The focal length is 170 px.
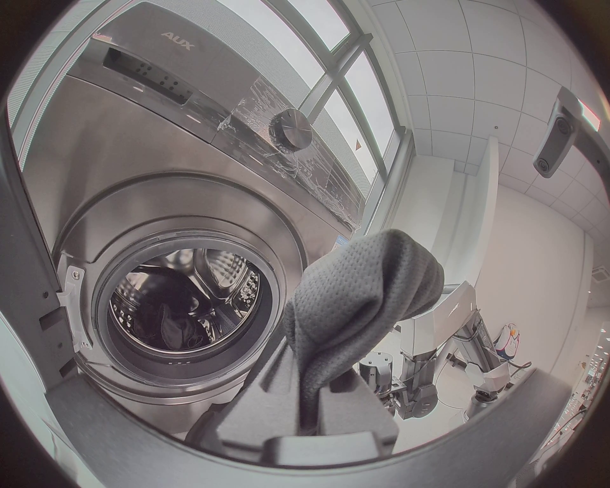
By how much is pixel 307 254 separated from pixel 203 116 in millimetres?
271

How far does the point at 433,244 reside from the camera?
2.005 meters

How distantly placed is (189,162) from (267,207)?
0.122 meters

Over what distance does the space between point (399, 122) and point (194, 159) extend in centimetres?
298.4

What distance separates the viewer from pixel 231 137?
0.513 ft

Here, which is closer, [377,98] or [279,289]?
[279,289]

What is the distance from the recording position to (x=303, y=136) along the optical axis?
0.201m

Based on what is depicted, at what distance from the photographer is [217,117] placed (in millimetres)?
135

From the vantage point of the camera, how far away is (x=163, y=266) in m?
0.375

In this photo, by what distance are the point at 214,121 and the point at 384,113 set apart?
249.2 centimetres

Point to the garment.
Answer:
(362, 293)

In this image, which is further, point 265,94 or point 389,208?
point 389,208

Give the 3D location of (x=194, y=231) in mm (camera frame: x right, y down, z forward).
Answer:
(-132, -14, 175)

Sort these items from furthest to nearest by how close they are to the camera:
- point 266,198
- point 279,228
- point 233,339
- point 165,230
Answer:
point 233,339, point 279,228, point 266,198, point 165,230

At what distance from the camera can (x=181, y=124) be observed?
117 mm

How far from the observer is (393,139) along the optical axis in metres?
2.047

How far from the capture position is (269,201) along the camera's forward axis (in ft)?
0.738

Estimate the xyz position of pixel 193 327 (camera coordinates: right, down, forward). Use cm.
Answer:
(-29.4, 22.2, 35.5)
